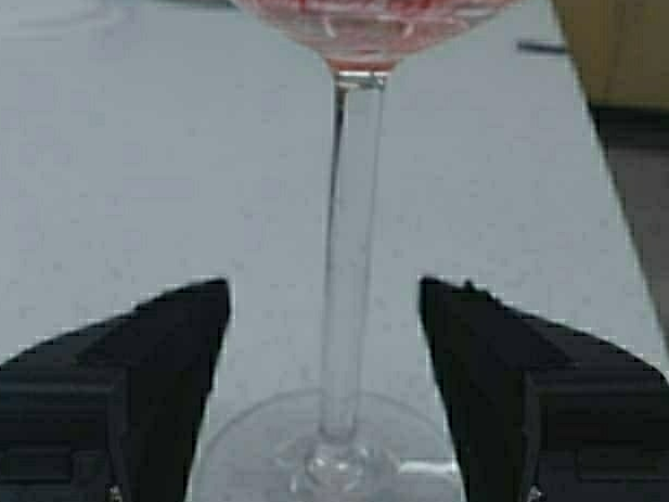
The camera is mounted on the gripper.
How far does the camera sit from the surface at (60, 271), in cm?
about 24.5 centimetres

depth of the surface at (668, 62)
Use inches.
about 102.8 inches

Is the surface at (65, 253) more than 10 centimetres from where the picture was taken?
yes

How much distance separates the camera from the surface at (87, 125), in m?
about 0.359 metres

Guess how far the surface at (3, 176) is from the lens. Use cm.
about 29.7 centimetres

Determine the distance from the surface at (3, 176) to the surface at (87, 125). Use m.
about 0.071 metres

